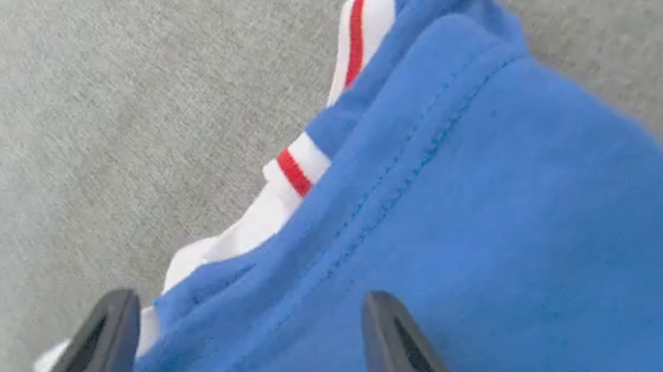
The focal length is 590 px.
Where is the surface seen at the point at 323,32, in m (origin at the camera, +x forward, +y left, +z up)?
(0.190, 0.003, 0.048)

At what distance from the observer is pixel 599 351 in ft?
0.37

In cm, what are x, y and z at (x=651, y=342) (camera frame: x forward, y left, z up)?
(10.8, -5.5, -2.8)

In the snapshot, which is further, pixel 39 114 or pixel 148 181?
pixel 39 114

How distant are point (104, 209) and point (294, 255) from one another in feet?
0.28

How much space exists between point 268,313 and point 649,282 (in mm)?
81

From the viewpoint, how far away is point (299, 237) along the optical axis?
0.15 m

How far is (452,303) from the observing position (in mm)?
123

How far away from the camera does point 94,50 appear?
232 mm

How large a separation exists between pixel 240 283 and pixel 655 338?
0.09 metres

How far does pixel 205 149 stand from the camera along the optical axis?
0.19 meters

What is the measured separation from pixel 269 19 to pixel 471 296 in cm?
12.2

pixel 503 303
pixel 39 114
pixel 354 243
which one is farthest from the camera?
pixel 39 114

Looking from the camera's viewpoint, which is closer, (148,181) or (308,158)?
(308,158)

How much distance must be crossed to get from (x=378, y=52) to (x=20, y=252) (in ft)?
0.48

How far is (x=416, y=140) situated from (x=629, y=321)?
6.0 cm

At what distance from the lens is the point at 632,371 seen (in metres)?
0.11

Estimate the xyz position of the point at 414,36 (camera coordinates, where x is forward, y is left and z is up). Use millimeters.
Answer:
(165, -22, 40)

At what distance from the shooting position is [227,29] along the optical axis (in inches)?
8.19

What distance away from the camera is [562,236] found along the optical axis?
0.12 meters

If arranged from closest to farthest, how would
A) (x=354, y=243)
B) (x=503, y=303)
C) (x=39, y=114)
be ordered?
1. (x=503, y=303)
2. (x=354, y=243)
3. (x=39, y=114)

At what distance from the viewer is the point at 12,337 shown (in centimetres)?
19.0
